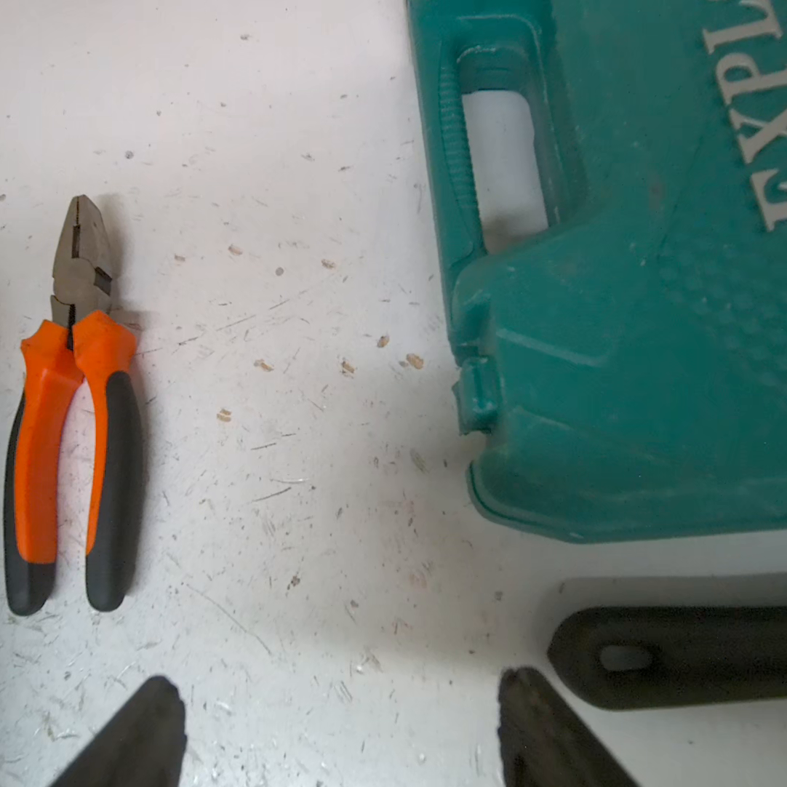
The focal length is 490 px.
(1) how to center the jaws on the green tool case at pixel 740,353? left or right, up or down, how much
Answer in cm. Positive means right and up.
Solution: (9.4, 5.0)
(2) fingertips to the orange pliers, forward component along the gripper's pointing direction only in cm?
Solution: 12.4
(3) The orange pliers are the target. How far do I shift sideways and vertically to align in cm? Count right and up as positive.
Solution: (-10.5, 2.9)
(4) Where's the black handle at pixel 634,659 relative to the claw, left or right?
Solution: right
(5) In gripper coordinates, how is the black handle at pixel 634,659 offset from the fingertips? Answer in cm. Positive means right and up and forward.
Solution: (8.6, -3.5, 4.1)
